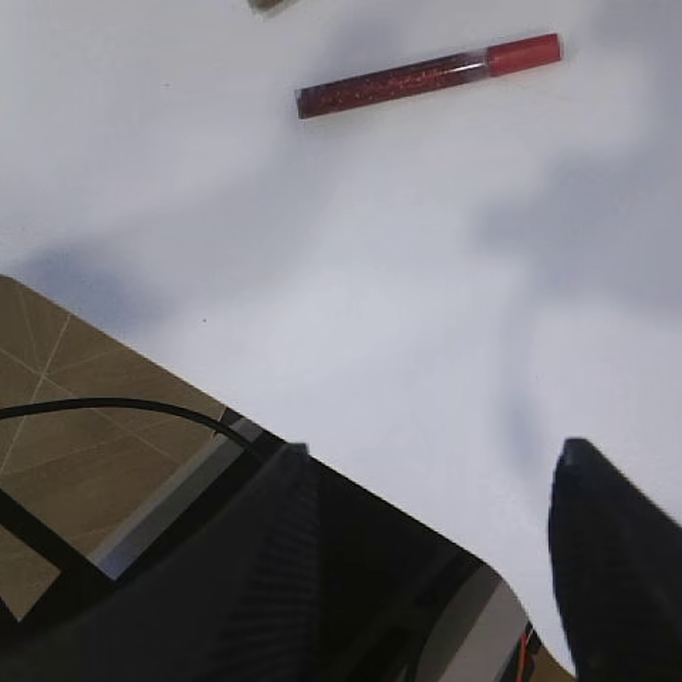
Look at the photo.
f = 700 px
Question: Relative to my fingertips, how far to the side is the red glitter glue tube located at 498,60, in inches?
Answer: I'd say 1.5 inches right.

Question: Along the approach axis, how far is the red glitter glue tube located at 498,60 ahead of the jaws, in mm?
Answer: Roughly 244 millimetres.

